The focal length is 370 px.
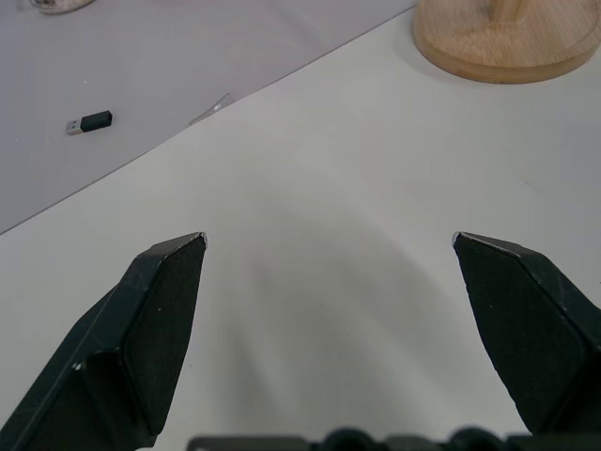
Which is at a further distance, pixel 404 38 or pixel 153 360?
pixel 404 38

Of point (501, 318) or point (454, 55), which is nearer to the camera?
point (501, 318)

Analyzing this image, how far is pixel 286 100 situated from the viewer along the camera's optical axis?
269 mm

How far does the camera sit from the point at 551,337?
0.213 feet

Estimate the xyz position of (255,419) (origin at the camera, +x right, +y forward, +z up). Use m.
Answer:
(-0.018, 0.151, -0.080)

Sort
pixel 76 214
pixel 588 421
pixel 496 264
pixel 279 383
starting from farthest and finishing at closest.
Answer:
pixel 76 214, pixel 279 383, pixel 496 264, pixel 588 421

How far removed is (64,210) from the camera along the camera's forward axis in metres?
0.237

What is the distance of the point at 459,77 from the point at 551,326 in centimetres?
23.7

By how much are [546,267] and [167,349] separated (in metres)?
0.077

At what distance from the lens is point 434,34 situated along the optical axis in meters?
0.272

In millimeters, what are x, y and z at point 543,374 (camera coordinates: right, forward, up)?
(45, 67, -28)

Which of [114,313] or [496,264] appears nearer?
[114,313]

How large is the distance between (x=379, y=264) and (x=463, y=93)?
0.147 meters

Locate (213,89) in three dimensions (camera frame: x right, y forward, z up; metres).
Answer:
(-0.071, 0.305, 0.111)

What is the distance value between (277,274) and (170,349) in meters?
0.114

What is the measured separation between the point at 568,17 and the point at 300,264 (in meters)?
0.263

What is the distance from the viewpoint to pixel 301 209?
209 mm

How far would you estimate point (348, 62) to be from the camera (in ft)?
0.930

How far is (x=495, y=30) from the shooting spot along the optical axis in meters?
0.262

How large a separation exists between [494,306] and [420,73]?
22.8cm

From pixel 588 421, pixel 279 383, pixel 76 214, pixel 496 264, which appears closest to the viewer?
pixel 588 421

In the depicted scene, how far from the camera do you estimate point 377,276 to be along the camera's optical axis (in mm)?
181

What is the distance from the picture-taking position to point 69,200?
0.789 feet
